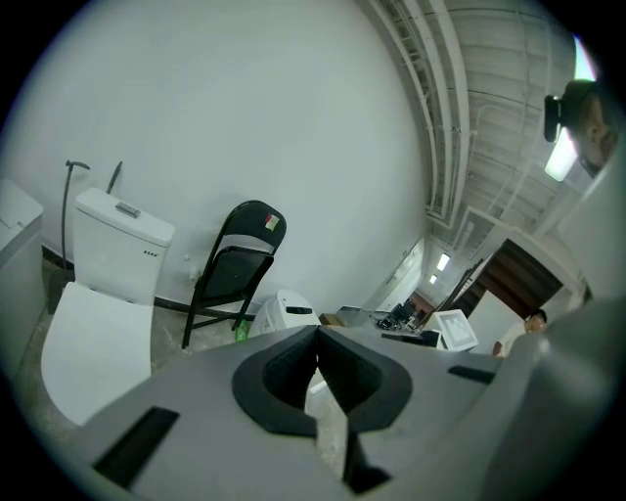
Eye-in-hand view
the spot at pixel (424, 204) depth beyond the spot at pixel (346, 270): 356 millimeters
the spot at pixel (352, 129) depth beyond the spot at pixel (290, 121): 194 millimeters
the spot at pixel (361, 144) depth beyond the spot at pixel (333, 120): 193 millimeters
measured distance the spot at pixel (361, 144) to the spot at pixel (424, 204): 1911 millimeters
